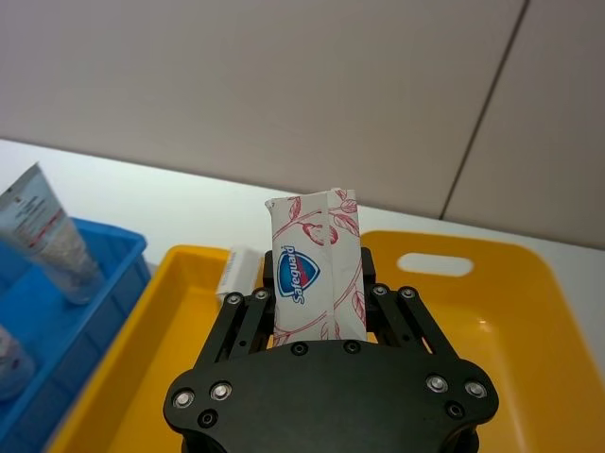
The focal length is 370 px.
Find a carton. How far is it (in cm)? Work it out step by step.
Location: (312, 256)
Endpoints: (273, 269), (360, 263)
Span in pixels = √((360 − 273)² + (269 − 263)²) = 87 px
True span ≈ 3.6 cm
Distance from the camera = focal length × true span ÷ span in pixels = 370 × 3.6 ÷ 87 = 15.3 cm
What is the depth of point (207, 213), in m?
0.57
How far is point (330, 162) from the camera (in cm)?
56.5
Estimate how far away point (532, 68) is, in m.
0.41
